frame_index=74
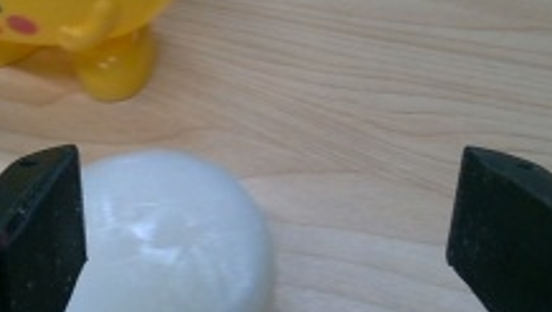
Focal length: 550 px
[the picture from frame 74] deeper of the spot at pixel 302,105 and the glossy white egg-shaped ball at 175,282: The spot at pixel 302,105.
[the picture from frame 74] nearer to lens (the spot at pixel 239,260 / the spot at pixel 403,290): The spot at pixel 239,260.
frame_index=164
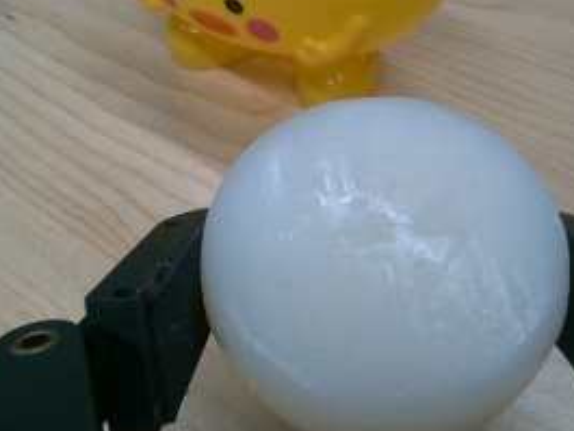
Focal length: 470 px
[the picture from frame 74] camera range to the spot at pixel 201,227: 13 centimeters.
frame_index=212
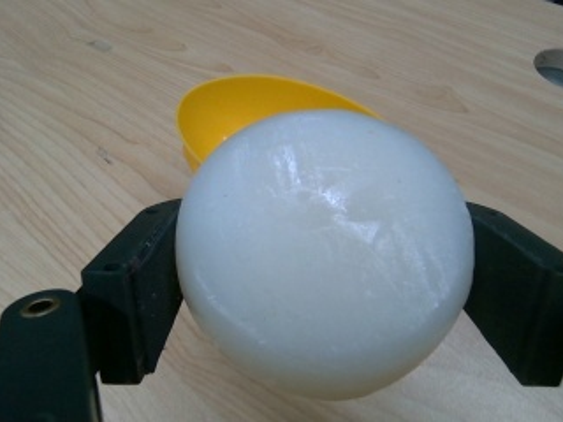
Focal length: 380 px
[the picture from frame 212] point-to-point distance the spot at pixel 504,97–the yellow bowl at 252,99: 19 centimeters.
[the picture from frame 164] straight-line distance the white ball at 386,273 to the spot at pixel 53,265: 12 centimeters.
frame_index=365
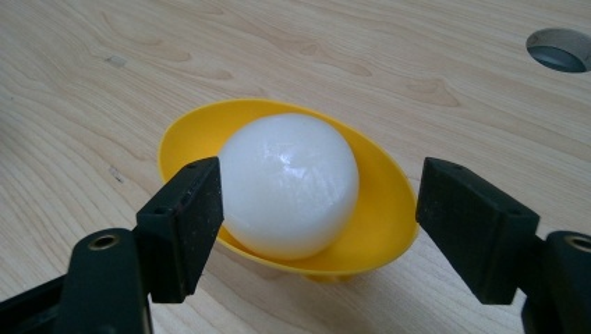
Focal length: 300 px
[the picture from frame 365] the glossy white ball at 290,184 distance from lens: 12 centimeters.
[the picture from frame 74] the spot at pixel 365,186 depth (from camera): 18 centimeters.
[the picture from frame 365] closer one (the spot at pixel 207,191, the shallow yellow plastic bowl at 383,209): The spot at pixel 207,191.
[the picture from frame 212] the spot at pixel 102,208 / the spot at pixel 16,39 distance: 21 centimeters.
